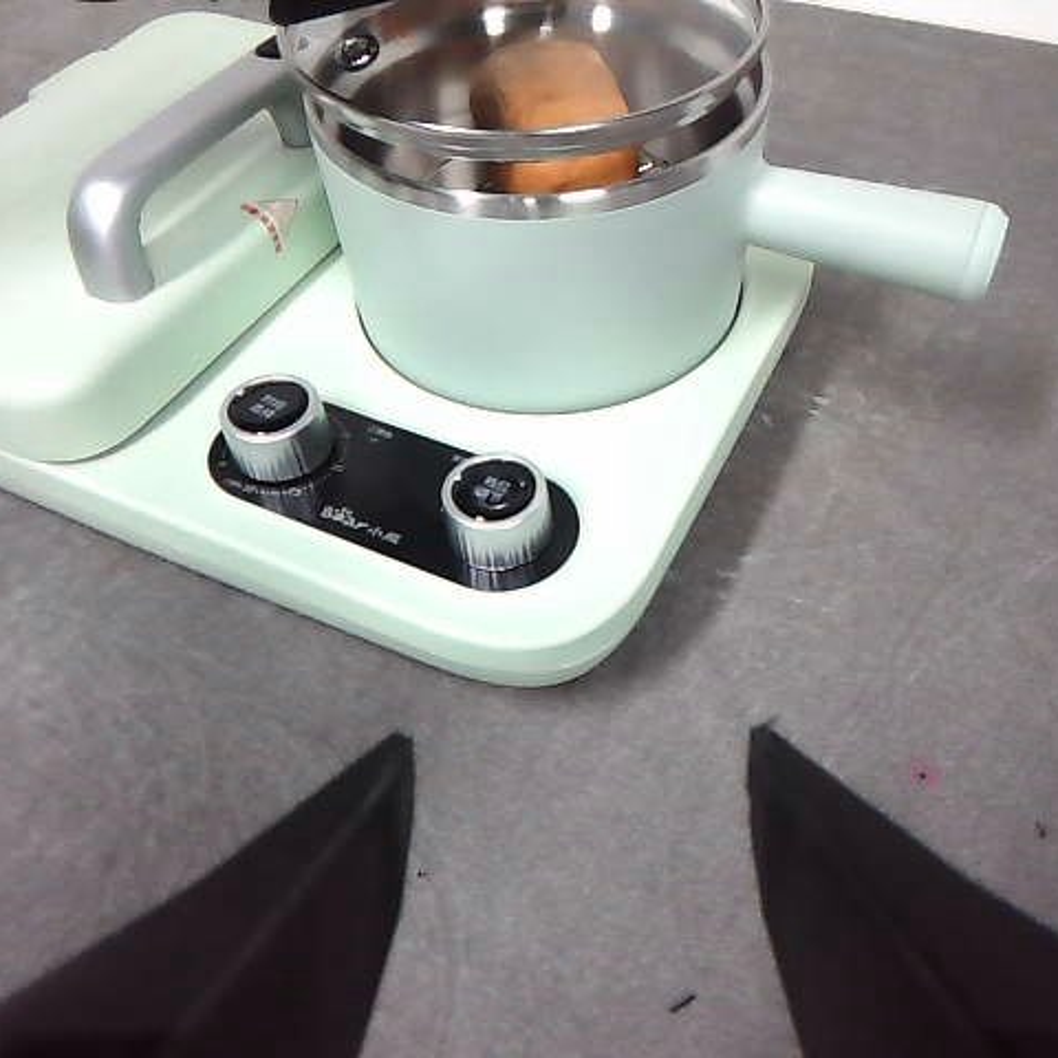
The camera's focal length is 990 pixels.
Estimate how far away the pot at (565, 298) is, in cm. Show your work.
True size ≈ 21.4 cm
Edge pixels: (331, 206), (995, 206)
Apparent size = 995 - 331 = 664 px
Distance = focal length · true size / apparent size = 990 · 21.4 / 664 = 31.9 cm
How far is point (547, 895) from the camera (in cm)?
30.0
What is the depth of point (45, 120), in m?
0.436
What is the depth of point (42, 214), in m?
0.382
